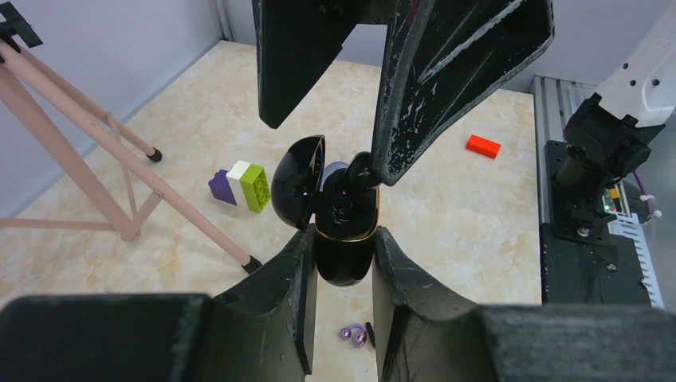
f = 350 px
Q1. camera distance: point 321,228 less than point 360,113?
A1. yes

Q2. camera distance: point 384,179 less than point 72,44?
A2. yes

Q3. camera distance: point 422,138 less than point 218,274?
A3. yes

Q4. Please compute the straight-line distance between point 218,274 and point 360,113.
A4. 37.6 cm

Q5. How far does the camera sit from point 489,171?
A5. 54.2 cm

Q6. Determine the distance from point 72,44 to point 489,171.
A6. 68.6 cm

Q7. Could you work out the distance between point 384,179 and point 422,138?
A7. 2.0 cm

